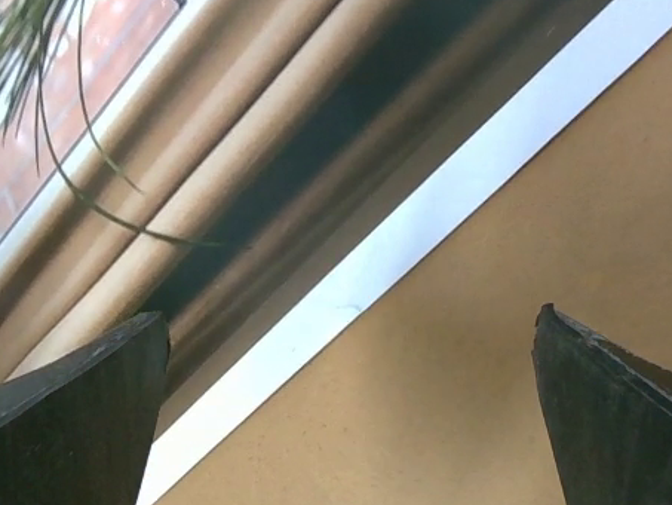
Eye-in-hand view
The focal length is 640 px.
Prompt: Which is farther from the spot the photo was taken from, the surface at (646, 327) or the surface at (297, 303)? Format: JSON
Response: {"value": "surface at (297, 303)"}

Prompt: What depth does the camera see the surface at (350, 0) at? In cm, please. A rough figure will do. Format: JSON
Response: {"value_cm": 20}

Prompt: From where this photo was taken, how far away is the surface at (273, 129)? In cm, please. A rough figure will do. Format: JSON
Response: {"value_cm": 21}

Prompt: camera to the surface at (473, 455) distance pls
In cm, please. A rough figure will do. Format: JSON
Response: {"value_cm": 18}

